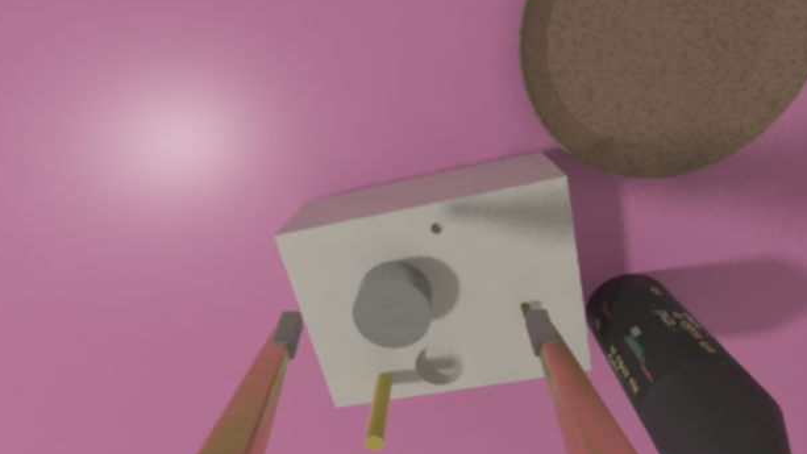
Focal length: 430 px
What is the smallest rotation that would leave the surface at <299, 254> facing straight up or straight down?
approx. 0°
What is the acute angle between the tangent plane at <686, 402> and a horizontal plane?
approx. 64°
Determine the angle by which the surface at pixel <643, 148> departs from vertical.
approx. 57°
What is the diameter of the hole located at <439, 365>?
approx. 1 inch
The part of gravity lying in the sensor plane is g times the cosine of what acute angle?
approx. 67°
